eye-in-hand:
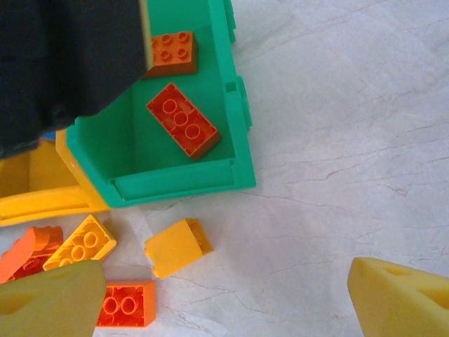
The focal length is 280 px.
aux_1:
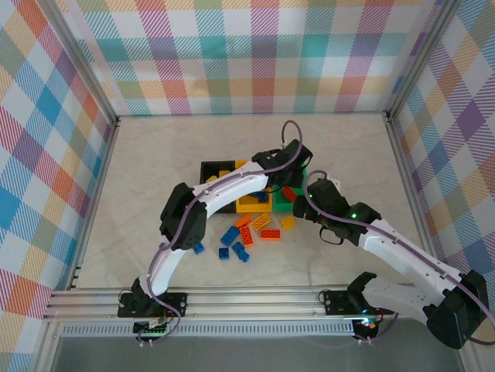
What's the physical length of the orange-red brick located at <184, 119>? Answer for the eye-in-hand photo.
roughly 6.7 centimeters
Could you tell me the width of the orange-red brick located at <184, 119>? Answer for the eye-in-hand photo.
roughly 3.1 centimeters
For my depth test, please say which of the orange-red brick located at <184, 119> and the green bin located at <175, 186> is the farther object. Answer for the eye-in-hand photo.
the orange-red brick
